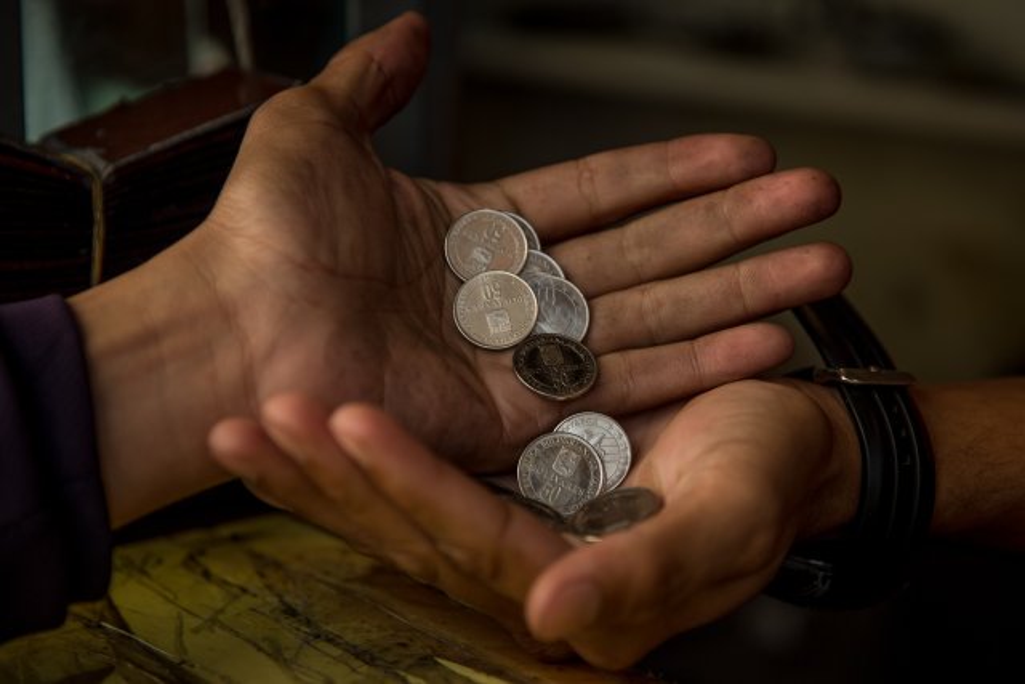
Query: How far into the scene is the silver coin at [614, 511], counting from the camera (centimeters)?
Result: 44.3cm, roughly.
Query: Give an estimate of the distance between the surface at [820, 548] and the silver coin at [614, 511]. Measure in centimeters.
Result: My estimate is 8.3cm.
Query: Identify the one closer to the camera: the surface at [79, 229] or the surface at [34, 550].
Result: The surface at [34, 550] is in front.
